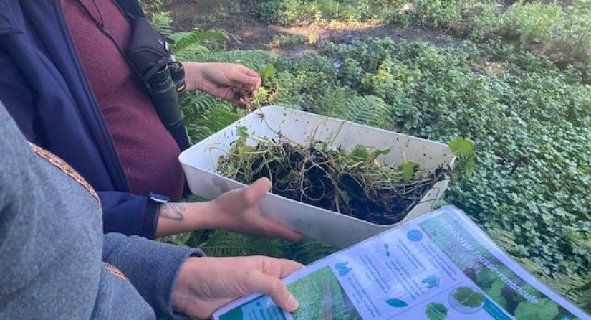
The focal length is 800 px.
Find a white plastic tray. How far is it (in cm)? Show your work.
Position in the image: (301, 132)
Opposite edges: (179, 158), (445, 181)
Span in pixels = √((445 - 179)² + (181 - 158)²) = 267 px
True span ≈ 41.0 cm
Depth = focal length · true span / span in pixels = 800 · 41.0 / 267 = 122.8 cm
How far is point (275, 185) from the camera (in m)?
1.194
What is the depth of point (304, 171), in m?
1.171
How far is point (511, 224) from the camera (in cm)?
181.9
